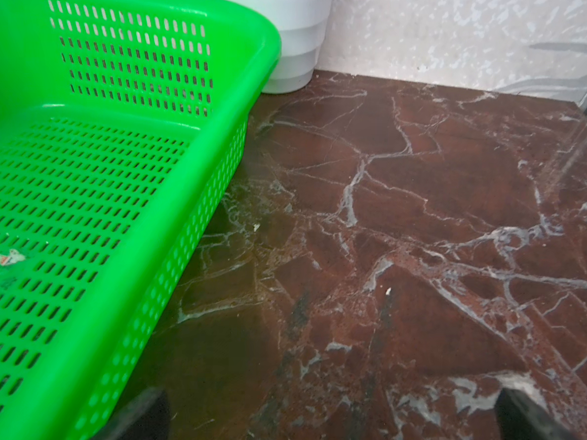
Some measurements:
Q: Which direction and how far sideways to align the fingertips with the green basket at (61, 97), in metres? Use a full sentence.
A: The arm's lateral step to align the jaws with the green basket at (61, 97) is 0.242 metres left.
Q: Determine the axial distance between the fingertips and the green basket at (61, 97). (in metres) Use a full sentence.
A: The along-axis distance from the fingertips to the green basket at (61, 97) works out to 0.246 metres.
